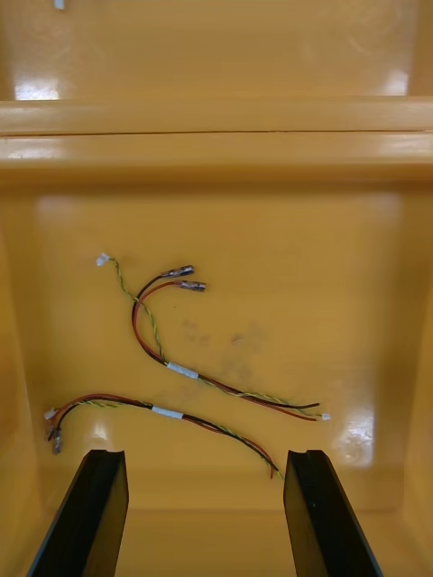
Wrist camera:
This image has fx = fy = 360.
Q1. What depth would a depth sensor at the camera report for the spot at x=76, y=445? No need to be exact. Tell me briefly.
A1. The estimated depth of the spot at x=76, y=445 from the camera is 11 inches.

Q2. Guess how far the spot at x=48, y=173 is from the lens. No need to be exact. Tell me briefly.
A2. Relative to the camera, the spot at x=48, y=173 sits at a depth of 7 inches.

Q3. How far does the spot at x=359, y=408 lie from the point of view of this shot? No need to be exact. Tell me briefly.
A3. In camera coordinates, the spot at x=359, y=408 has a depth of 11 inches.

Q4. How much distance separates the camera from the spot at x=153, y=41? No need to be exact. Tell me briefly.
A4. The spot at x=153, y=41 has a depth from the camera of 8 inches.

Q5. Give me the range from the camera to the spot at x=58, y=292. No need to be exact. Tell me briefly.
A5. The spot at x=58, y=292 sits 10 inches from the camera.

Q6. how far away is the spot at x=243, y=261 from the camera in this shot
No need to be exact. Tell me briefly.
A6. The depth of the spot at x=243, y=261 is 10 inches.

